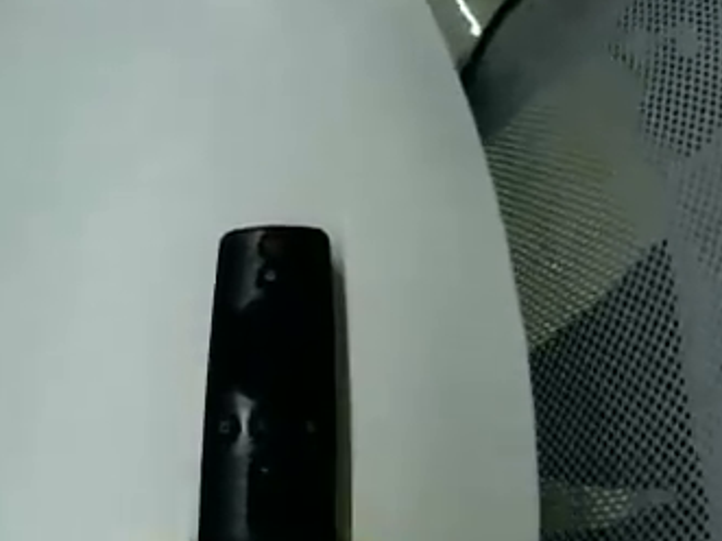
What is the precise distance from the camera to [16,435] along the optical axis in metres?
0.12

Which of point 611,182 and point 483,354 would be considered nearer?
point 483,354

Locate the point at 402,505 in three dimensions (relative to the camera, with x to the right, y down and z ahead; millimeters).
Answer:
(15, 70, 128)

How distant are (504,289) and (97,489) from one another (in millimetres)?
159

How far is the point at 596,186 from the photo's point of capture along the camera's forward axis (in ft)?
0.61

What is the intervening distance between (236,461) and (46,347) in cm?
8.9

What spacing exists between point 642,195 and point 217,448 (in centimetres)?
18.6

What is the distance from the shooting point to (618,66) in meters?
0.17

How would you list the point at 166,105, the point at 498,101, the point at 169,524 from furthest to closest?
the point at 498,101, the point at 166,105, the point at 169,524

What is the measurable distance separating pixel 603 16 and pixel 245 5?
0.21 m

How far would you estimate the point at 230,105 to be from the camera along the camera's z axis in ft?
0.67

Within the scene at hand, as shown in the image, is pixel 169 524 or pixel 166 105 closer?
pixel 169 524

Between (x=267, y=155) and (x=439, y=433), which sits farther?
(x=267, y=155)

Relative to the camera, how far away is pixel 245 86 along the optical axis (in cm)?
21.1

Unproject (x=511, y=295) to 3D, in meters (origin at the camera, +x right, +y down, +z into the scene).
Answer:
(0.057, 0.008, 0.169)

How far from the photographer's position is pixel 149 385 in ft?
0.44

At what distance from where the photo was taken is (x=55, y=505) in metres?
0.11

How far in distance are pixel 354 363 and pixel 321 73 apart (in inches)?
5.98

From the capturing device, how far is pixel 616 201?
0.585 ft

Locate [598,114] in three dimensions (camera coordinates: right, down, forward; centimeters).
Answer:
(11.1, -7.3, 18.5)

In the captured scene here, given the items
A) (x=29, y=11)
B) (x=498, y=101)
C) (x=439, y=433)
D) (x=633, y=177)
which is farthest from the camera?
(x=29, y=11)

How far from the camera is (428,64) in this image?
23.9 centimetres

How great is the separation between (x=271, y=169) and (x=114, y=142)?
7.7 centimetres
